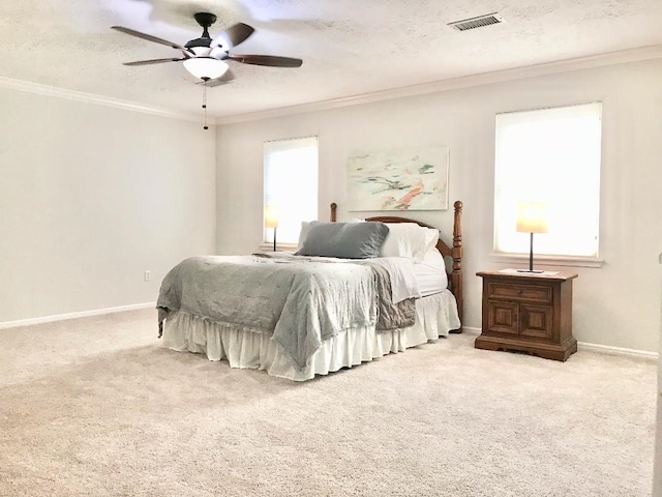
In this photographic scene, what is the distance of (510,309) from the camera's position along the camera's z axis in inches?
169

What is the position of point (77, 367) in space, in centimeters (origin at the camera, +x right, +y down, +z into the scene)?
(-180, 84, 377)

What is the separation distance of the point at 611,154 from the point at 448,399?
256 cm

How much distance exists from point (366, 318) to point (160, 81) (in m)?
3.18

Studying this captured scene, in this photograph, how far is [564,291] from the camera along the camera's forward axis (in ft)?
13.5

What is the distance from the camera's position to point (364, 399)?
3.14 meters

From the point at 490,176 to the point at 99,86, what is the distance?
4018 mm

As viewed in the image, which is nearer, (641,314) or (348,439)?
(348,439)

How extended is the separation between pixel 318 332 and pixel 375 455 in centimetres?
112

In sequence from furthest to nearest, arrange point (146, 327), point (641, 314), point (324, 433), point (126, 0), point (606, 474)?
point (146, 327) → point (641, 314) → point (126, 0) → point (324, 433) → point (606, 474)

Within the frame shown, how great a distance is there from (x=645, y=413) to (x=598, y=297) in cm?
163

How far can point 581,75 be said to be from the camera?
445 centimetres

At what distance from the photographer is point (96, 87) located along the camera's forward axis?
18.0 ft

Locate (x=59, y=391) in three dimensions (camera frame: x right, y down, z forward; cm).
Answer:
(-164, 86, 320)

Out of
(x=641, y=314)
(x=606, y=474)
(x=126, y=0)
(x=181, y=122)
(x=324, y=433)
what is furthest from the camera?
(x=181, y=122)

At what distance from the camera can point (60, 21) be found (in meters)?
3.63

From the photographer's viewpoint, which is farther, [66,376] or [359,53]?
[359,53]

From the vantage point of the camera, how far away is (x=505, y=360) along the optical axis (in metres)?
4.03

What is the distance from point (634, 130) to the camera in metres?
4.21

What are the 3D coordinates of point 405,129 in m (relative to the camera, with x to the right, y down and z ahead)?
(0.78, -1.23, 5.51)

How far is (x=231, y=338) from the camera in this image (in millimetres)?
3875

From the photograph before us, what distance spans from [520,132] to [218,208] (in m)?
4.17

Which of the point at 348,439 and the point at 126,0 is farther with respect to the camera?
the point at 126,0
